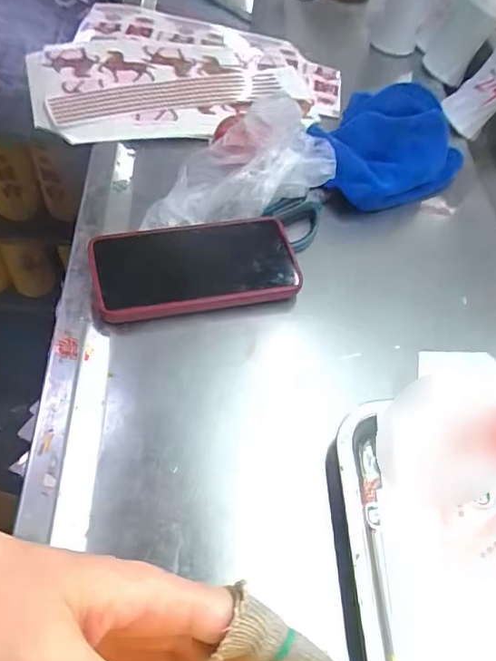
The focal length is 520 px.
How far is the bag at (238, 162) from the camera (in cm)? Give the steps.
Opposite edges: (140, 229), (296, 105)
True size ≈ 17.5 cm
Size in pixels = sqrt((296 - 140)^2 + (229 - 105)^2) = 199 px
Depth = focal length * true size / size in pixels = 520 * 17.5 / 199 = 45.7 cm
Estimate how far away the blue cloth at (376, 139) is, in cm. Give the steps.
Opposite edges: (323, 186), (458, 149)
True size ≈ 13.9 cm
Size in pixels = sqrt((458 - 323)^2 + (186 - 149)^2) = 140 px
Depth = focal length * true size / size in pixels = 520 * 13.9 / 140 = 51.6 cm
